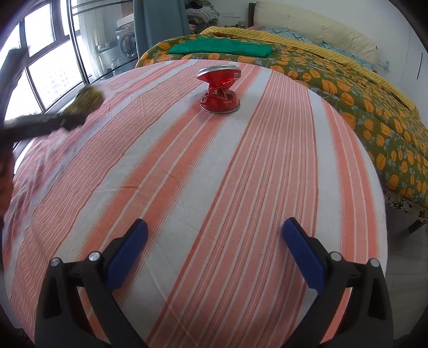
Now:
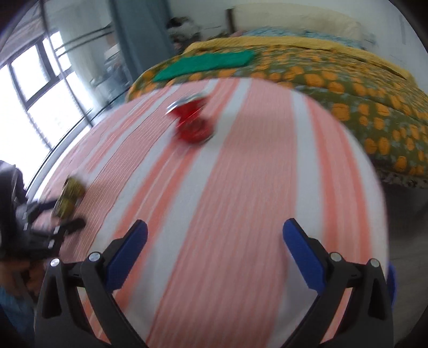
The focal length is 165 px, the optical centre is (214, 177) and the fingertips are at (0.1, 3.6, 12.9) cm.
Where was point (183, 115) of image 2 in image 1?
[214, 81]
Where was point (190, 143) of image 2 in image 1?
[213, 111]
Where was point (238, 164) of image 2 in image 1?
[263, 139]
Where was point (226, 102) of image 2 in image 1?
[248, 84]
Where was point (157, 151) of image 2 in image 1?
[176, 112]
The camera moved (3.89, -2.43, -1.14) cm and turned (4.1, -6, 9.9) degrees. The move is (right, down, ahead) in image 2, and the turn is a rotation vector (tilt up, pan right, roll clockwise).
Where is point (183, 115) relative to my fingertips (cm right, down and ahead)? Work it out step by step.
In image 1: (214, 81)
Lens distortion: noticeable, but triangulation still works here
Without the rotation = (214, 81) rotated by (-4.1, 6, -9.9) degrees = (216, 96)
Disparity in x = 216 - 183 = 33 px
Pixels from centre = 216 - 214 = 2 px
Depth = (focal length · move right - pixels from centre · move ahead) / disparity = (165 · 3.89 - 2 · (-1.14)) / 33 = (641.85 - (-2.28)) / 33 = 644.13 / 33 = 19.5 cm
Right of the camera ≈ -3.9 cm
Down from the camera ≈ -7.8 cm
From the fingertips = (right, down, depth) - fingertips = (-3.9, -7.8, 19.5) - (0.1, 3.6, 12.9) = (-4.0, -11.4, 6.6) cm
If I closed now, would that point be between the fingertips? no
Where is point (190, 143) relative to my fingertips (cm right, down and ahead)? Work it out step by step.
In image 1: (213, 111)
Lens distortion: small
Without the rotation = (213, 111) rotated by (-4.1, 6, -9.9) degrees = (220, 124)
Disparity in x = 220 - 190 = 30 px
Pixels from centre = 220 - 214 = 6 px
Depth = (focal length · move right - pixels from centre · move ahead) / disparity = (165 · 3.89 - 6 · (-1.14)) / 30 = (641.85 - (-6.84)) / 30 = 648.69 / 30 = 21.6 cm
Right of the camera ≈ -3.2 cm
Down from the camera ≈ -4.6 cm
From the fingertips = (right, down, depth) - fingertips = (-3.2, -4.6, 21.6) - (0.1, 3.6, 12.9) = (-3.3, -8.2, 8.7) cm
If I closed now, would that point be between the fingertips? no
